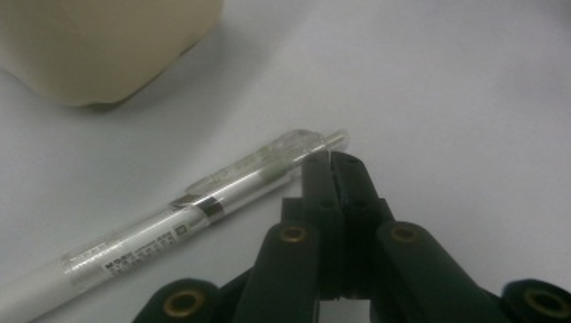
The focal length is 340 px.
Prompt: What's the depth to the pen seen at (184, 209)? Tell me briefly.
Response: Roughly 103 mm.

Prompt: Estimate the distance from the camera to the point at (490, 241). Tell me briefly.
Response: 125 mm or so.

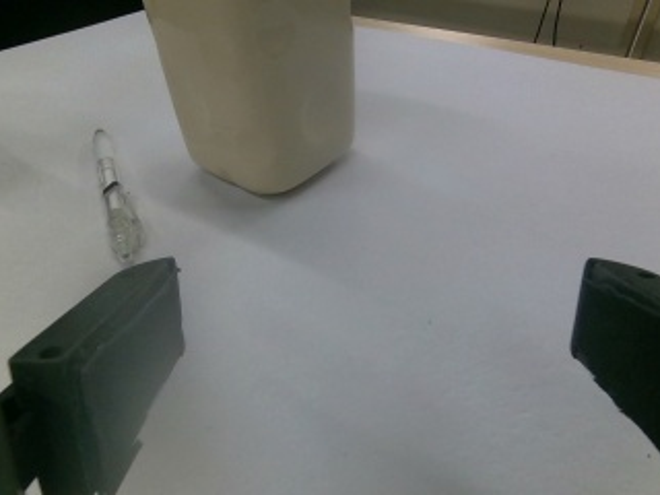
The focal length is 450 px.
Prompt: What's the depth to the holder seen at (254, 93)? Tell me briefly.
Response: Roughly 197 mm.

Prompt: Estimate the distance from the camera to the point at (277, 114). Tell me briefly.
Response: 207 mm or so.

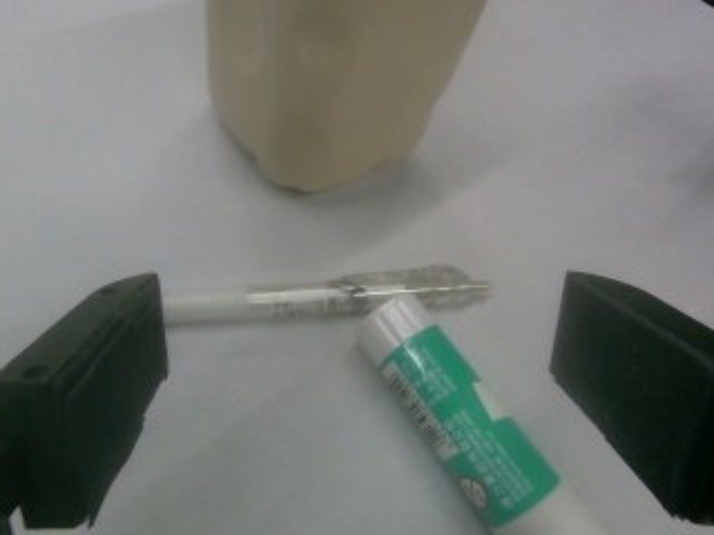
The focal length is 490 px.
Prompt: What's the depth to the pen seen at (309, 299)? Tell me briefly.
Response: Roughly 173 mm.

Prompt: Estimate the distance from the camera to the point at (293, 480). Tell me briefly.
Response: 147 mm or so.

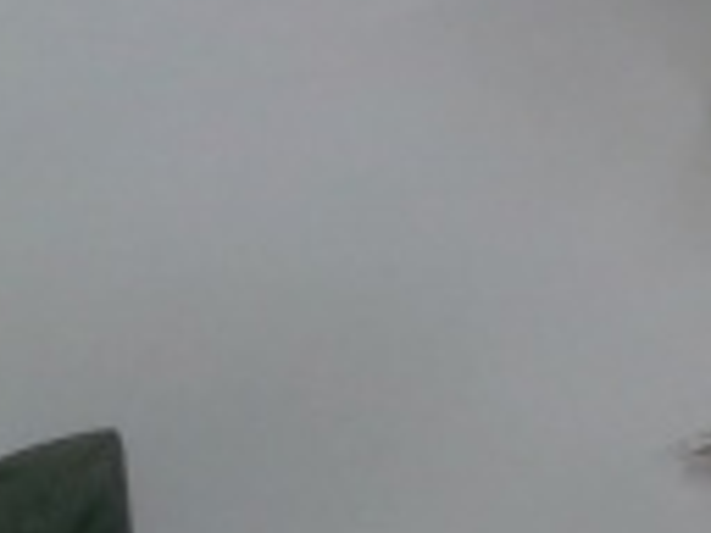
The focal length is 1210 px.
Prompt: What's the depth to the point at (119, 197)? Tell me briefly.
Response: Roughly 285 mm.

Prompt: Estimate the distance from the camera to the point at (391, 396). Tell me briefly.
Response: 239 mm or so.

